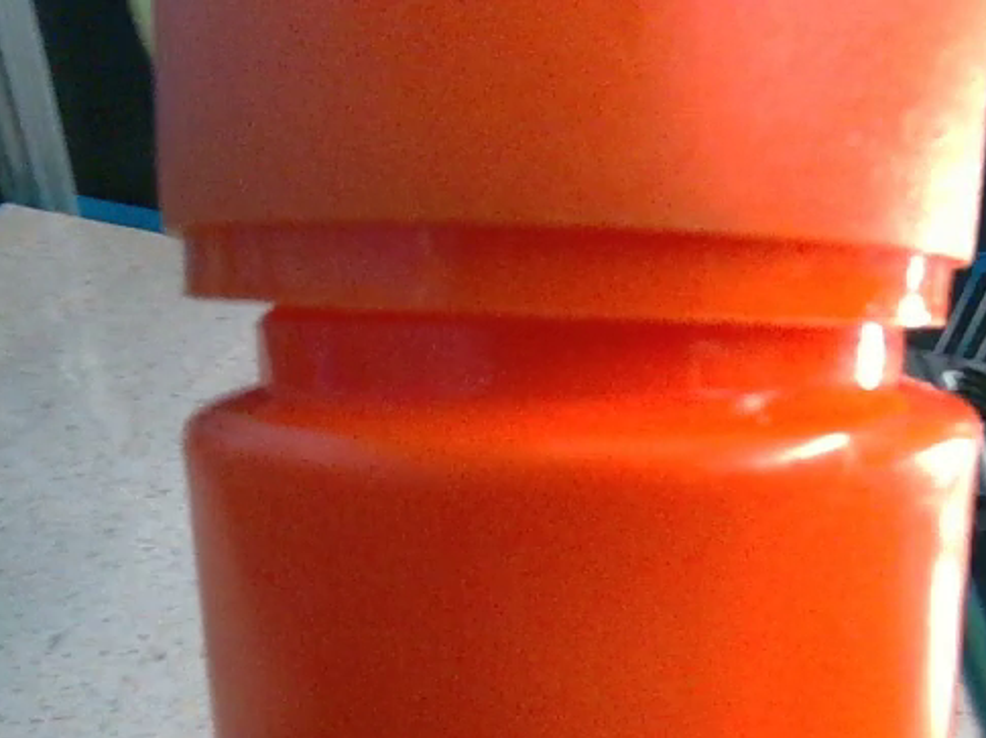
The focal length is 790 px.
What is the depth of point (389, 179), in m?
0.043
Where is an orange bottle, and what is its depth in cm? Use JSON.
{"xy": [584, 499], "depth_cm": 4.3}
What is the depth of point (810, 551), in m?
0.045
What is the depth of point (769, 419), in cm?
4.7
